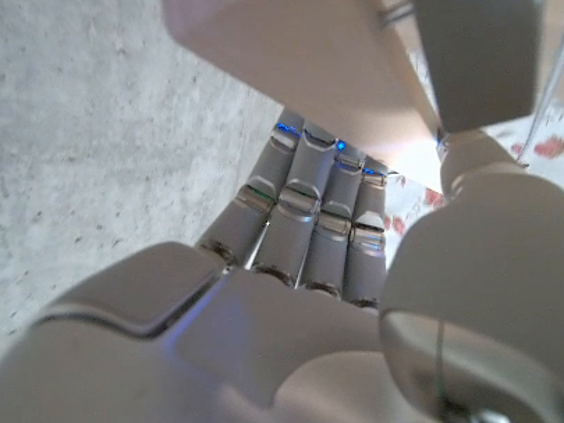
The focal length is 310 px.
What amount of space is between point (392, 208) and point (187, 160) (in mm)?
421

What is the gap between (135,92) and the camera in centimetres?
47.0

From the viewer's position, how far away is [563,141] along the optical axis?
1.443 ft

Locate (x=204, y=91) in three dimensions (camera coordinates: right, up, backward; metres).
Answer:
(-0.123, 0.183, -0.546)

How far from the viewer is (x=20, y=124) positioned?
0.394 metres

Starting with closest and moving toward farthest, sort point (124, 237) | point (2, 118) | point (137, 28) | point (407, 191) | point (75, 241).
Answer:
point (2, 118)
point (137, 28)
point (75, 241)
point (124, 237)
point (407, 191)

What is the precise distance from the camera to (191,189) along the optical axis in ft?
2.021

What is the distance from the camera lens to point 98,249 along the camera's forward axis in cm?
53.1

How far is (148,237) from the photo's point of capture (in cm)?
59.2

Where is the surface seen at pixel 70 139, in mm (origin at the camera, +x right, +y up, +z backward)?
(-255, 81, -436)

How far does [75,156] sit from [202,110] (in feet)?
0.634

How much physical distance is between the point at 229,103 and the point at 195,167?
12.4 centimetres

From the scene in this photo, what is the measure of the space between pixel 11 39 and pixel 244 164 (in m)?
0.383

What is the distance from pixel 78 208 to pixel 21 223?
0.060 m

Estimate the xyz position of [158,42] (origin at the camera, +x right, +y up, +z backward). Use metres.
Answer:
(-0.163, 0.212, -0.463)

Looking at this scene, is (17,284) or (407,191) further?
(407,191)

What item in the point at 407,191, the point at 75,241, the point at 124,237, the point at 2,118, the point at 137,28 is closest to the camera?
the point at 2,118

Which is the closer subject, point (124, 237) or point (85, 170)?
point (85, 170)

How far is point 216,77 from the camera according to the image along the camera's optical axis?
1.812 ft

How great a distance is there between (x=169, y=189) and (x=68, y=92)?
0.198 m

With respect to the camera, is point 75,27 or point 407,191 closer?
point 75,27

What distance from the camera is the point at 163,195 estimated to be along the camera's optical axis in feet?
1.893

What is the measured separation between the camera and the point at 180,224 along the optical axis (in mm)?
634
